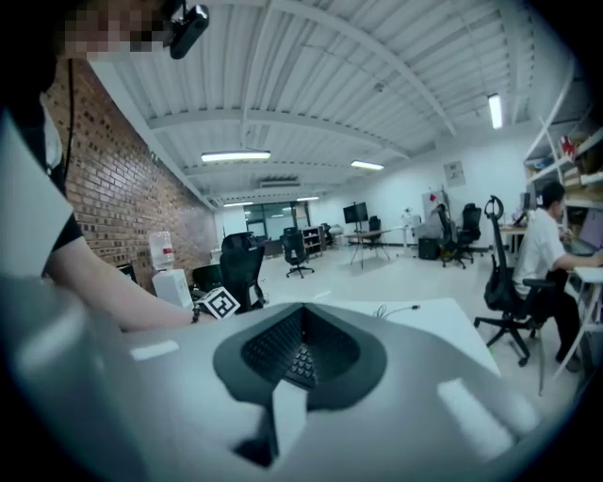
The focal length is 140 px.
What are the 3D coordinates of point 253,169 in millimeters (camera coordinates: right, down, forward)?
(-1247, -1632, 3228)

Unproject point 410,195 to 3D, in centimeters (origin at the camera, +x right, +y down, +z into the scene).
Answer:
(299.4, -114.1, 339.3)

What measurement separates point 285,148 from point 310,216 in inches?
101.72

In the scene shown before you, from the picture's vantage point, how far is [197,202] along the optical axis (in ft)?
10.98

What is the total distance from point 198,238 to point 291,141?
10.426 feet

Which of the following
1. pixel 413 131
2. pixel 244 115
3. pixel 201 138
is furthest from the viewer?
pixel 413 131

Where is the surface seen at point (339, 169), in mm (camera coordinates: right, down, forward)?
(1125, -2097, 4216)

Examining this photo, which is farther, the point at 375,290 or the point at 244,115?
the point at 375,290

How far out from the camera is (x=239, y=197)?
4.38m

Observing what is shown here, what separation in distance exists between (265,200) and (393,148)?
403.5 centimetres

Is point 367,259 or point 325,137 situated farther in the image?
point 367,259

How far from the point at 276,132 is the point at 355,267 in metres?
3.19

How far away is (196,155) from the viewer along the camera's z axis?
2.25 metres

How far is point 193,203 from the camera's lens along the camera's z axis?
3036mm

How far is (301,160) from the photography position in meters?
3.52

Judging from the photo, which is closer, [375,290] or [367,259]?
[375,290]

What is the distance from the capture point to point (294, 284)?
2.63 metres

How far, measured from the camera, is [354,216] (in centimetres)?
515.7

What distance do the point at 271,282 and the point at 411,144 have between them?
4.91 metres

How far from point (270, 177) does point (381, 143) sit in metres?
3.18

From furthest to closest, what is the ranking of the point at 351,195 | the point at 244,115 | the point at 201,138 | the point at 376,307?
the point at 351,195 → the point at 201,138 → the point at 244,115 → the point at 376,307

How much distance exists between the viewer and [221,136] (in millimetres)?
1953

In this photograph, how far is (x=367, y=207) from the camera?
15.916 feet
